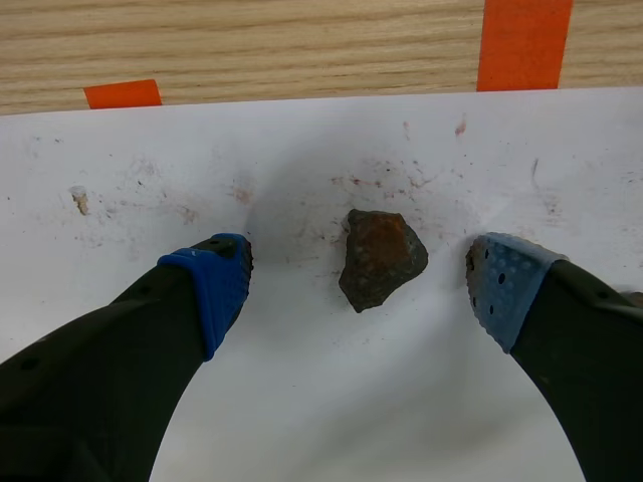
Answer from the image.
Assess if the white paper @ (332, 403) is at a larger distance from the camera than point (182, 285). yes
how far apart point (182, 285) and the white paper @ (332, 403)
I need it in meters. 0.080 m
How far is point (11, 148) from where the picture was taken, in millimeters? 111 mm
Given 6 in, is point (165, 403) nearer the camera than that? yes
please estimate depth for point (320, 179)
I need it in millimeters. 112 mm
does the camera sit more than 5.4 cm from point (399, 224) yes
